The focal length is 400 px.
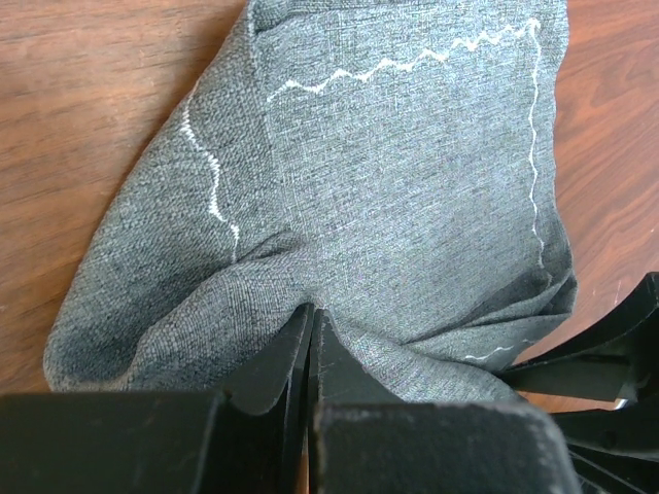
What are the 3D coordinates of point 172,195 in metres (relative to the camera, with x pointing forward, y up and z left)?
(0.113, 0.016, 0.046)

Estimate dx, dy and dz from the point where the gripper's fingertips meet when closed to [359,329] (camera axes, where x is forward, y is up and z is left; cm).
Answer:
(2.8, -1.0, -1.9)

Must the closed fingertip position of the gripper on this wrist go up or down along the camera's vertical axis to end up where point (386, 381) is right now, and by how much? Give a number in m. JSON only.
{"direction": "down", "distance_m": 0.033}

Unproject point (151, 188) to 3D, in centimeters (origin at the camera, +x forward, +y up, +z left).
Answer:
(11.0, 1.7, 5.1)

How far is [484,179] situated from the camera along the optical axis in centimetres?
20.5

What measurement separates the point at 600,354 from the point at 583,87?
0.168 meters

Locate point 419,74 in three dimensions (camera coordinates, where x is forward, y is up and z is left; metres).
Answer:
(0.163, 0.072, -0.034)

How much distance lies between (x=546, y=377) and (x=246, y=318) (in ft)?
0.595

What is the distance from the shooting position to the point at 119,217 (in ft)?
0.355

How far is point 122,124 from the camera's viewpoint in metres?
0.108

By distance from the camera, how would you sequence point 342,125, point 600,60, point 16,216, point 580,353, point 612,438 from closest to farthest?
1. point 16,216
2. point 342,125
3. point 612,438
4. point 580,353
5. point 600,60

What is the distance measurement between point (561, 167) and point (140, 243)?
25.6cm

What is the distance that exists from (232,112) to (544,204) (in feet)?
0.670

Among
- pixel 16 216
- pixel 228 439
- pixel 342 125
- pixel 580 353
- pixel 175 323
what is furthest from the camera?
pixel 580 353

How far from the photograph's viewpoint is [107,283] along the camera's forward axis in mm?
110

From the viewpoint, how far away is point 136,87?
108mm

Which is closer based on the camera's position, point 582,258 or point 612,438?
point 612,438

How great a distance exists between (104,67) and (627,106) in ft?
1.147

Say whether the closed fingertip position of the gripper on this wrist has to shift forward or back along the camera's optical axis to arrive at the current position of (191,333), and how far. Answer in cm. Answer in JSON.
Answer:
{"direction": "back", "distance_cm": 2.6}

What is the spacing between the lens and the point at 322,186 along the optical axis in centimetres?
14.6

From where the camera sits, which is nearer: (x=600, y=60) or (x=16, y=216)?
(x=16, y=216)

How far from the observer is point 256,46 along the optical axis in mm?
116

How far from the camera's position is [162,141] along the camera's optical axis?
0.110 meters

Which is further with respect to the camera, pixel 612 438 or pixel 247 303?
pixel 612 438

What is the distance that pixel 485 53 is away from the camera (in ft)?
0.602

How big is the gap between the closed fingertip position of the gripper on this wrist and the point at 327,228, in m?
0.033

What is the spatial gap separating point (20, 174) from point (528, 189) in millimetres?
233
